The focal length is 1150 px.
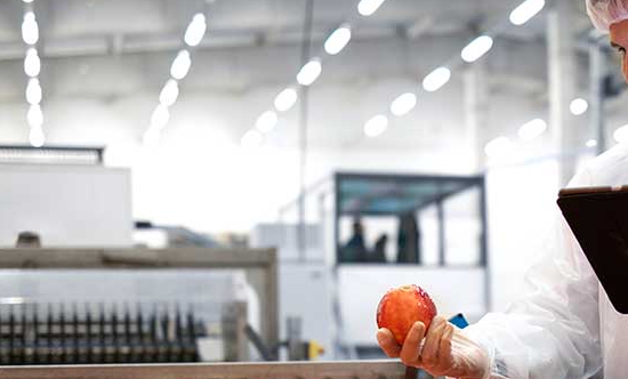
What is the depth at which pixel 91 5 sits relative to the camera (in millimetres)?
16540

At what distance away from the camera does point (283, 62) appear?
21399 millimetres

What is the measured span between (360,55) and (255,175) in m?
3.66

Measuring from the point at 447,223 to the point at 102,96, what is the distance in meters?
7.36

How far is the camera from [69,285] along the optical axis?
223 inches

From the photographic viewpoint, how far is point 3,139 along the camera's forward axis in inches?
861

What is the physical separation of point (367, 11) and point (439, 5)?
165cm

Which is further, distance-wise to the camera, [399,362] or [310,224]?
[310,224]

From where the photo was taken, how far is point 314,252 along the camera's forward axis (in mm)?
11743

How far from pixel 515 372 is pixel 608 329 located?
1.33 feet

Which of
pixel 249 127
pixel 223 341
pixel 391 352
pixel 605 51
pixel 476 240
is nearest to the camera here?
pixel 391 352

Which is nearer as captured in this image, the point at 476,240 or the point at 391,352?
the point at 391,352

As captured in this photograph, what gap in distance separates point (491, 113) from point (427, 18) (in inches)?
162

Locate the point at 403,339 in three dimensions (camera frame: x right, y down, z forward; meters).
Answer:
(0.19, 0.31, 2.37)

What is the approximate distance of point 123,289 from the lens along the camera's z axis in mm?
5757

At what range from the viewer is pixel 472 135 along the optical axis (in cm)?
2109

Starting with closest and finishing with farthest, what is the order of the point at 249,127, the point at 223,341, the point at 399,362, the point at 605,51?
the point at 399,362, the point at 223,341, the point at 605,51, the point at 249,127

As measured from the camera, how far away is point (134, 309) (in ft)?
22.2

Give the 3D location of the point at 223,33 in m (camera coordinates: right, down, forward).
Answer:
(-1.50, -2.59, 19.63)

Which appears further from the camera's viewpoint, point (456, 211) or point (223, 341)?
point (456, 211)

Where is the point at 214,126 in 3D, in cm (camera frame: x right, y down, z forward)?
(-194, -123, 2285)

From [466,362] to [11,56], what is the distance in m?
19.3

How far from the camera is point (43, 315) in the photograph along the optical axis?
20.3ft
